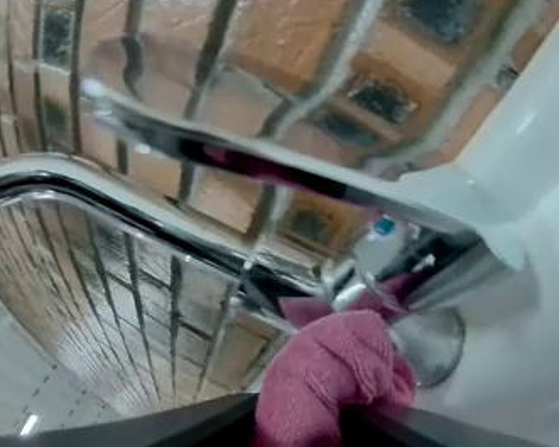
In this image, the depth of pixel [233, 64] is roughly 13.3 cm.
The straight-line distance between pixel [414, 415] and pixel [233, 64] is 17.6 cm.
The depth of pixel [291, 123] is 14.1 cm.
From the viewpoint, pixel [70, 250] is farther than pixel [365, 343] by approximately 24.2 cm.
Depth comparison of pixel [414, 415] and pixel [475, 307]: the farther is pixel [475, 307].
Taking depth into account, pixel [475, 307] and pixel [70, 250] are 45.2 cm apart.
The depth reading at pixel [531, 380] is 5.7 cm.
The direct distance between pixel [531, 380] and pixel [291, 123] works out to 16.3 cm.
